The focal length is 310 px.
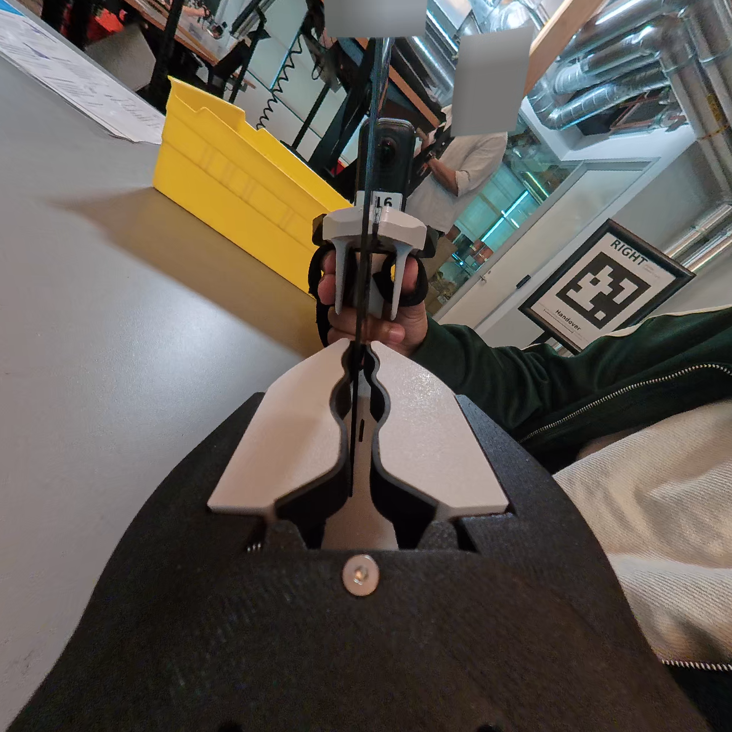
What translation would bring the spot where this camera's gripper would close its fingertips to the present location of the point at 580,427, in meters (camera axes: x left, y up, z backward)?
(-0.235, -0.077, -0.191)

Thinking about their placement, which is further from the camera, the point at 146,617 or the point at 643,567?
the point at 643,567

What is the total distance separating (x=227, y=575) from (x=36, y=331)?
18.3cm

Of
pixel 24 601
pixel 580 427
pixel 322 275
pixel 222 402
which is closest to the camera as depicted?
pixel 24 601

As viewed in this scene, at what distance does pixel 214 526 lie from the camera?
2.40 inches

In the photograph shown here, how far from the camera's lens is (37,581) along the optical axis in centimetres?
10.0

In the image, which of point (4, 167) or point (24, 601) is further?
point (4, 167)

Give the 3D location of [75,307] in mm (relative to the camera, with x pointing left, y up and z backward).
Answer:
(166, 34, -176)

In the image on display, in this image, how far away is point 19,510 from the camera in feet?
0.354

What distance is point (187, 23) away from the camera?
2.954 meters

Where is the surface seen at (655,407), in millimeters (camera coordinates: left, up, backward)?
(-278, -40, -295)

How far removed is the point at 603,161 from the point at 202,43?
13.563 ft

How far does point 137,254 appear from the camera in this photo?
0.242 metres

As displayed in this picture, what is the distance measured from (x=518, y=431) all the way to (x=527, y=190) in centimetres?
569.4

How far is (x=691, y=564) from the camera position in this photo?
0.736 feet

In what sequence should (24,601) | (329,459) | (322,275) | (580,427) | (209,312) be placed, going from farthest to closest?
(580,427) > (209,312) > (322,275) > (24,601) > (329,459)

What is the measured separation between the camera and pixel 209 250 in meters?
0.319

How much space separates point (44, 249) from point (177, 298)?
74 mm

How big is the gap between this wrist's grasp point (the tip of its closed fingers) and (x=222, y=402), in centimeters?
11.0

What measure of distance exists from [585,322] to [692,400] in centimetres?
69.1

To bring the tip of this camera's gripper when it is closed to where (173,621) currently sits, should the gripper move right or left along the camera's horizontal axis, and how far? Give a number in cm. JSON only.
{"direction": "left", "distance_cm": 2.7}

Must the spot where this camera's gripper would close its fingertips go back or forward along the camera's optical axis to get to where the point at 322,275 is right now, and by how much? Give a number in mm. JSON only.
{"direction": "forward", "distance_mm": 76}

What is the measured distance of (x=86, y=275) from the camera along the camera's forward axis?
7.74 inches

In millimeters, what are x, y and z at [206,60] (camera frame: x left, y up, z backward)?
(1400, 2678, -2688)

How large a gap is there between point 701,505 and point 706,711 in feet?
0.409

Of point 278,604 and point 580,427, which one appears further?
point 580,427

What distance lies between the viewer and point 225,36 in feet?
11.105
